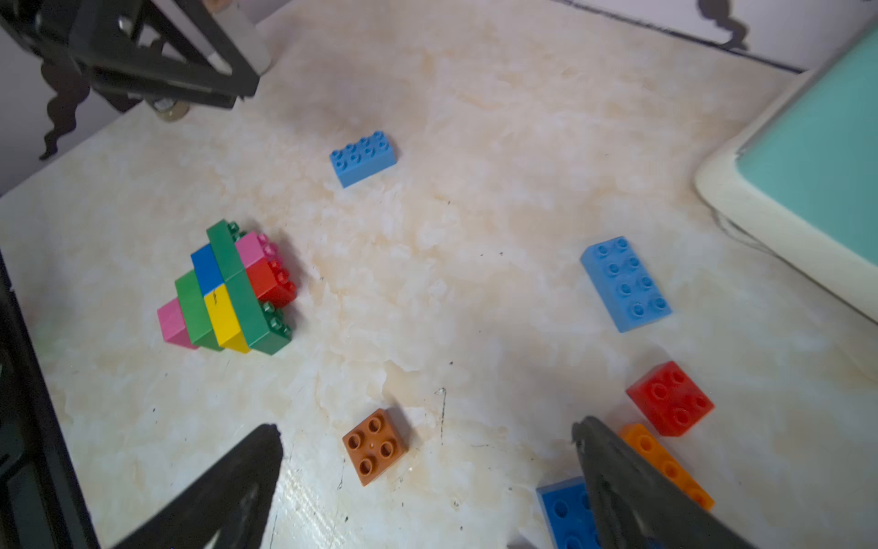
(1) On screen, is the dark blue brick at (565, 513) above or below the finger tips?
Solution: below
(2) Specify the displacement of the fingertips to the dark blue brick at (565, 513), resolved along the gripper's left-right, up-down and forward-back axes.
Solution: right by 3.1 inches, down by 4.5 inches, forward by 1.5 inches
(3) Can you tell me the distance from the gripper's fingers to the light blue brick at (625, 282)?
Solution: 8.0 inches
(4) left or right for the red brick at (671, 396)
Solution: right
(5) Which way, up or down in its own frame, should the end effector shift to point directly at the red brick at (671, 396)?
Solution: down
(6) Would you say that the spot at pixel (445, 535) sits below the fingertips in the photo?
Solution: yep
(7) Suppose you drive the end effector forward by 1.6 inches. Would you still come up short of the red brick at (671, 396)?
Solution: yep
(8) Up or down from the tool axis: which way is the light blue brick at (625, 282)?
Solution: down
